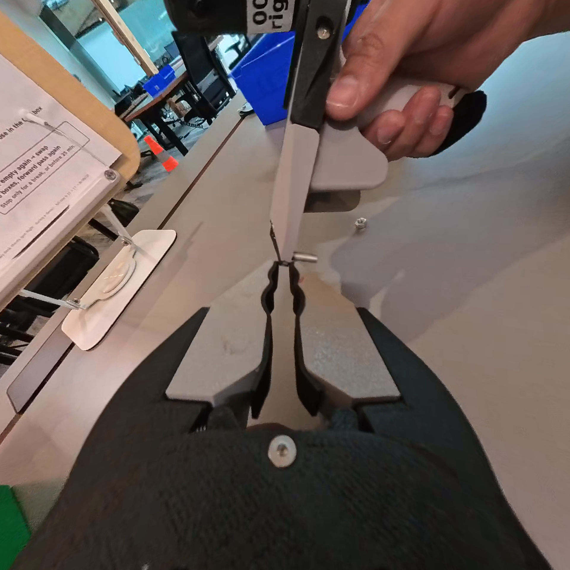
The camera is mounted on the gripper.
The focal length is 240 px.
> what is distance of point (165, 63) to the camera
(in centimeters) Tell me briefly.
It's about 485.4 centimeters away.
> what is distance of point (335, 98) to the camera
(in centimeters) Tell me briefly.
It's about 11.3 centimeters away.
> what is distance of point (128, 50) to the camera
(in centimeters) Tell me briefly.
It's about 439.4 centimeters away.
